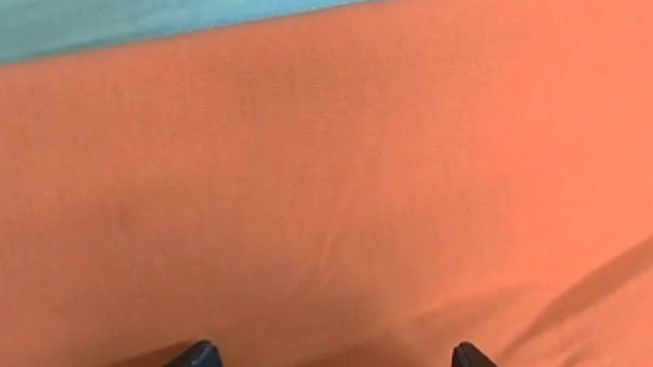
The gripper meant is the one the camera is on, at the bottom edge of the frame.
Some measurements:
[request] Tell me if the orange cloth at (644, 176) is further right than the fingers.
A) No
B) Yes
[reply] B
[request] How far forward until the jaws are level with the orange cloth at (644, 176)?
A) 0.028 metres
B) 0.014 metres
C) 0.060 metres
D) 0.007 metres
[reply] C
